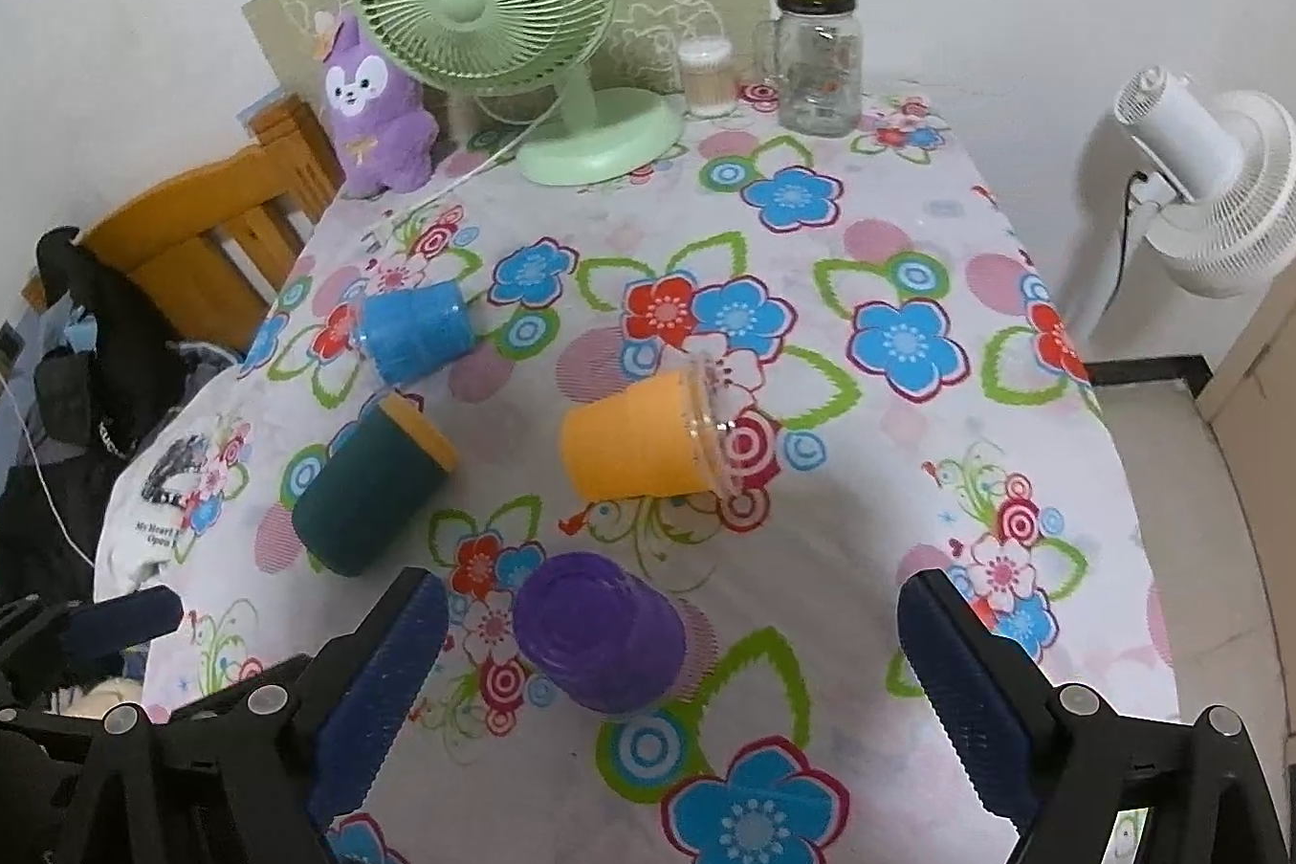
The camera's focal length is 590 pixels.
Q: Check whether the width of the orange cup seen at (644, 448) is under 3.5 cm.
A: nope
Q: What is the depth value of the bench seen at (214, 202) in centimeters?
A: 62.3 cm
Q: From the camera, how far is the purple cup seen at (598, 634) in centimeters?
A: 21.3 cm
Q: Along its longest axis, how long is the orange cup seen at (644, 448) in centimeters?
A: 8.4 cm
